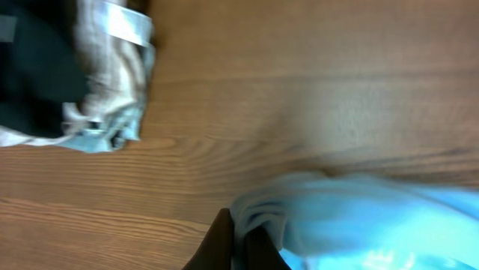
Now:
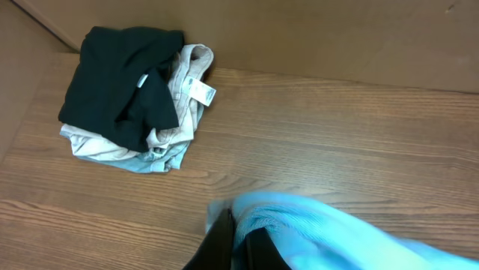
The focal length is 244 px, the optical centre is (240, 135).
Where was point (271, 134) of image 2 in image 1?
[254, 70]
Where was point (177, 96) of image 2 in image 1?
[93, 39]
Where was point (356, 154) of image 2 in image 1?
[397, 80]
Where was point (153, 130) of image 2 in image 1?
[65, 102]
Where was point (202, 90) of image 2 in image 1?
[127, 21]
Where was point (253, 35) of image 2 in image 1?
out of view
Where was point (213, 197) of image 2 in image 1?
[187, 172]
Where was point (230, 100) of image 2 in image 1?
[188, 25]
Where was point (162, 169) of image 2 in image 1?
[108, 148]
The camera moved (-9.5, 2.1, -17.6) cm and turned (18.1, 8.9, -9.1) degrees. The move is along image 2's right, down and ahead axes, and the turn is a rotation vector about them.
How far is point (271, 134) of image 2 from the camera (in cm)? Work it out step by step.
In image 1: (254, 70)
Lens distortion: small
Without the rotation = (254, 70) rotated by (-18.1, -8.9, 9.1) degrees = (220, 148)
Disparity in x = 220 - 271 = -51 px
Pixels from centre = 220 - 240 = -20 px
Depth = (focal length * move right - pixels from centre * move ahead) / disparity = (244 * (-9.5) - (-20) * (-17.6)) / (-51) = (-2318 - 352) / (-51) = -2670 / (-51) = 52.4 cm
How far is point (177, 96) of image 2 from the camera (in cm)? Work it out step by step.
In image 1: (93, 39)
Lens distortion: small
Without the rotation = (93, 39) rotated by (-18.1, -8.9, 9.1) degrees = (64, 90)
Disparity in x = 64 - 177 = -113 px
Pixels from centre = 64 - 240 = -176 px
Depth = (focal length * move right - pixels from centre * move ahead) / disparity = (244 * (-9.5) - (-176) * (-17.6)) / (-113) = (-2318 - 3097.6) / (-113) = -5415.6 / (-113) = 47.9 cm
